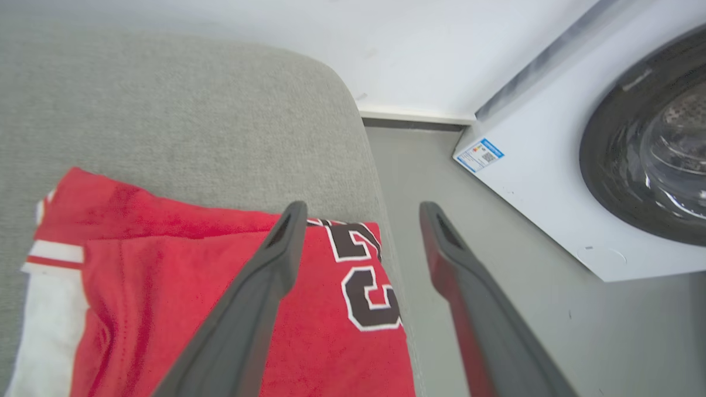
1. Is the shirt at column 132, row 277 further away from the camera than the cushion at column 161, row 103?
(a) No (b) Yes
a
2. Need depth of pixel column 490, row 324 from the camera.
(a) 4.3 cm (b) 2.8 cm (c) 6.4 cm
c
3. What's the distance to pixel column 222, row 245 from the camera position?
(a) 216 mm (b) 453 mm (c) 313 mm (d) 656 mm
a
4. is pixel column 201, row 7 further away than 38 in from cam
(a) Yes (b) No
b
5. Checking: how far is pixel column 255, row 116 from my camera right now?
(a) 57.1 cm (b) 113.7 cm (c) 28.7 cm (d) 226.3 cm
c
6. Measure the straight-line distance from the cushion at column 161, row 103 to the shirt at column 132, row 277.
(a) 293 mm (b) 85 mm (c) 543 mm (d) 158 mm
d
